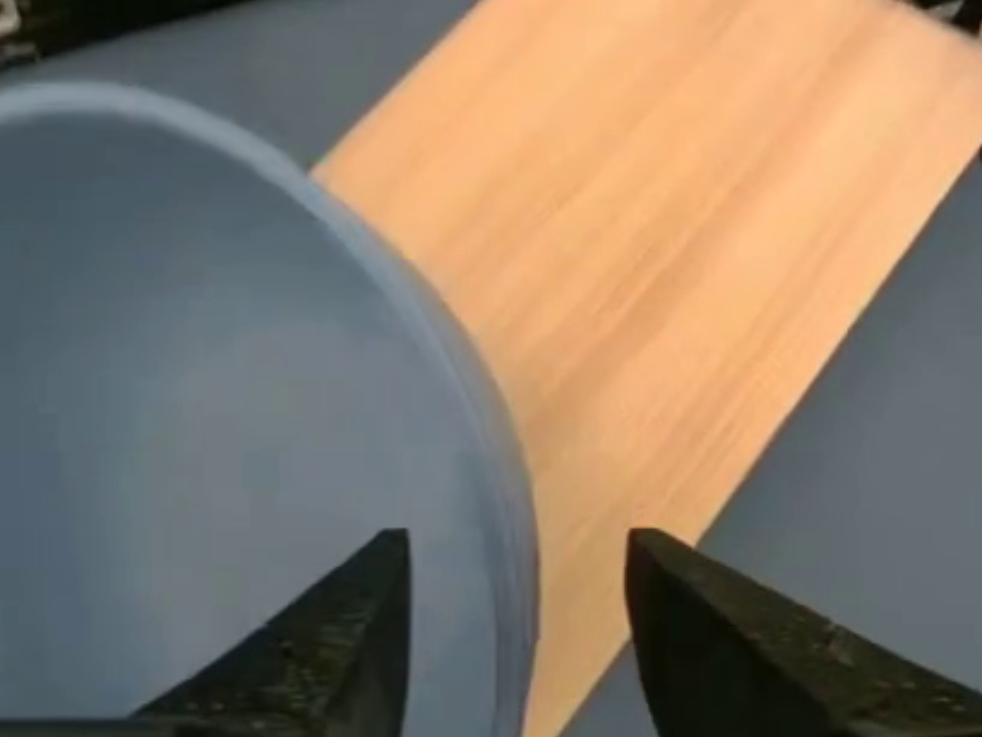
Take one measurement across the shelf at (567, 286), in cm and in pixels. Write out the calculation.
Real size ≈ 19.5 cm
Opposite edges: (350, 132), (772, 433)
Size in the image = sqrt((772 - 350)^2 + (433 - 132)^2) = 518 px
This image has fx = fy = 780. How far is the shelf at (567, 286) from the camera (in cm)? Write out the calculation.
Depth = focal length * real size / size in the image = 780 * 19.5 / 518 = 29.4 cm
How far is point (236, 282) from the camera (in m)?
0.163
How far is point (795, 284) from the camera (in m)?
0.281
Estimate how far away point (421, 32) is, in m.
0.369
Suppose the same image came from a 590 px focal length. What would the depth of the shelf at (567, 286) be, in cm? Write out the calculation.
Depth = focal length * real size / size in the image = 590 * 19.5 / 518 = 22.2 cm
